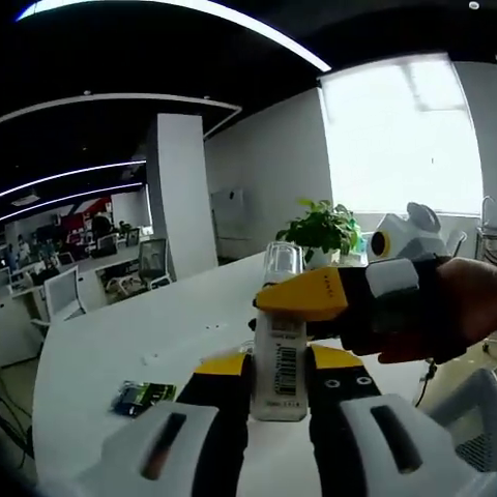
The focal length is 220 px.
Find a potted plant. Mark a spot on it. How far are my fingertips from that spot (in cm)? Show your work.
Where the fingertips would meet: pixel (270, 332), depth ≈ 12.4 cm
Potted plant: pixel (324, 232), depth ≈ 100.1 cm
Forward = object depth - fingertip depth = 100.1 - 12.4 = 87.7 cm
Right of the fingertips ≈ 23.7 cm
Down from the fingertips ≈ -12.5 cm
Distance = √(forward² + right² + down²) = √(87.7² + 23.7² + (-12.5)²) = 91.7 cm
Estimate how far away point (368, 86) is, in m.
1.834
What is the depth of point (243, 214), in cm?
346.5
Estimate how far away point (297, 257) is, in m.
0.152
